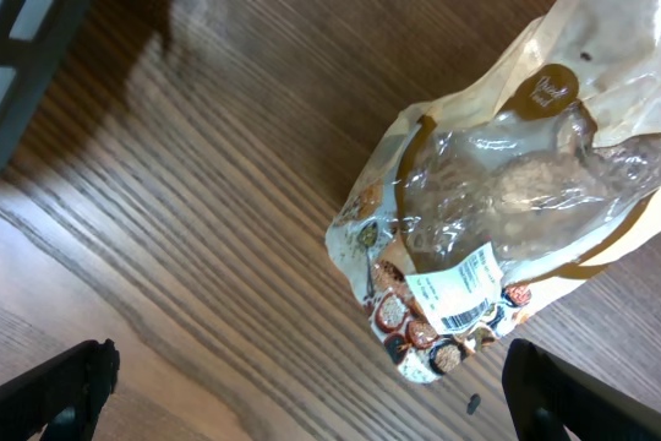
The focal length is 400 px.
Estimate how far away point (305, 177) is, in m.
0.19
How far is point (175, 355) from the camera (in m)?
0.21
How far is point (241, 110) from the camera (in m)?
0.18
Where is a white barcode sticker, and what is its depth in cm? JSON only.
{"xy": [457, 292], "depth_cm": 17.4}
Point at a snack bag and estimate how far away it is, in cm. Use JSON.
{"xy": [528, 175], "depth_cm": 15.4}
